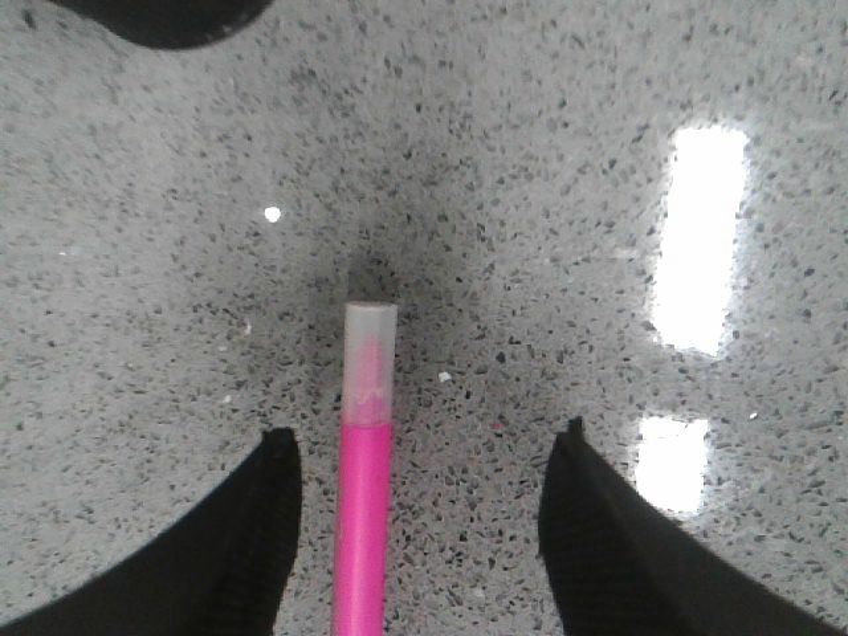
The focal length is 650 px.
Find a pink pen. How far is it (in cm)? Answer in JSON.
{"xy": [369, 321], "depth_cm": 19.0}
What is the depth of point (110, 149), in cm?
21.3
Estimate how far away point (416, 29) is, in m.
0.191
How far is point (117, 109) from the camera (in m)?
0.211
